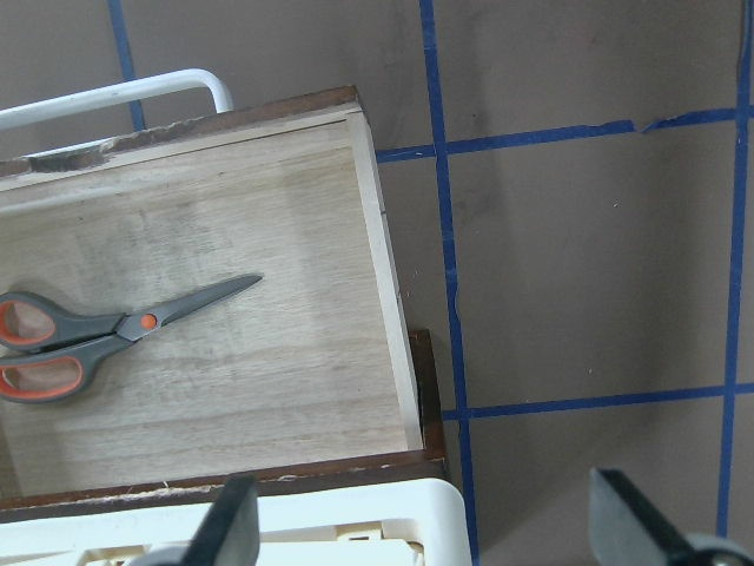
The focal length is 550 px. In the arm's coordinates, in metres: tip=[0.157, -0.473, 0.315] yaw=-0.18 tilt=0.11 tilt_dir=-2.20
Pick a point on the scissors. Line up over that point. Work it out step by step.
Scissors: at (66, 344)
Going straight down, the gripper lands at: (412, 279)
Error right in the image: about -0.233 m
Error up in the image: about -0.017 m
Image right, in the arm's axes = (cos(yaw), sin(yaw)) = (cos(-0.18), sin(-0.18)) = (0.984, -0.179)
Image up, in the arm's axes = (-sin(yaw), cos(yaw)) = (0.179, 0.984)
Move = error right * image right + error up * image up = -0.233 * (0.984, -0.179) + (-0.017) * (0.179, 0.984) = (-0.232, 0.025) m
New position = tip + move = (0.157, -0.473) + (-0.232, 0.025) = (-0.075, -0.448) m
Length of the move = sqrt((-0.232)^2 + 0.025^2) = 0.233 m
Lined up before moving (within 0.02 m)? 0.233 >= 0.02, so no
